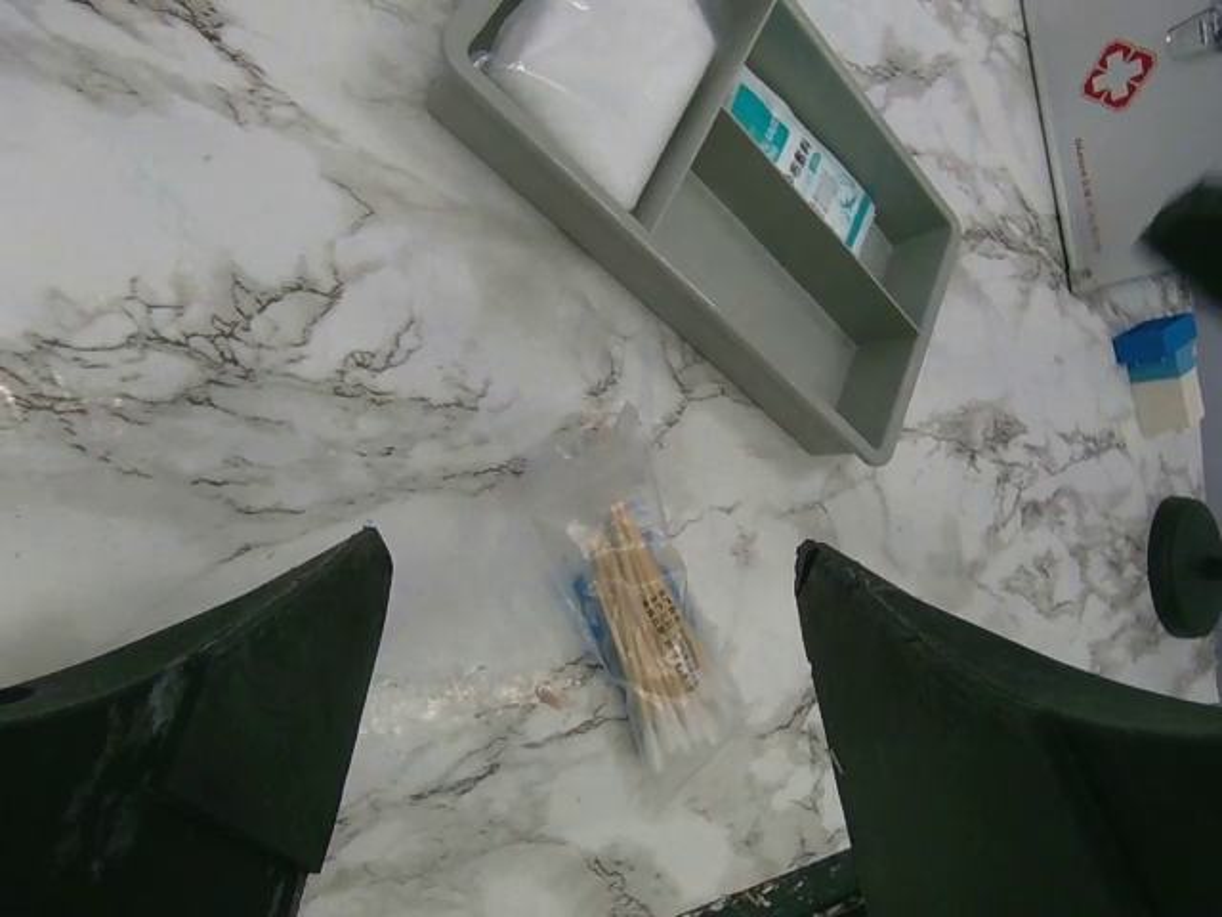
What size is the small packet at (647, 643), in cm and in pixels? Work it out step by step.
Physical size ~ 13.0 cm
Edge pixels: (577, 444), (693, 771)
Apparent size = sqrt((693 - 577)**2 + (771 - 444)**2) = 347 px
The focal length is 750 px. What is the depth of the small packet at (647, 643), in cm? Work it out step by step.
Distance = focal length * physical size / apparent size = 750 * 13.0 / 347 = 28.1 cm
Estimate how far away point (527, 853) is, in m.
0.253
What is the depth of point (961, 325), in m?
0.425
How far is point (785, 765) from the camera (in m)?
0.324
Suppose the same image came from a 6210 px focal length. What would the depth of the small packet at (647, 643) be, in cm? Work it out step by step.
Distance = focal length * physical size / apparent size = 6210 * 13.0 / 347 = 232.7 cm
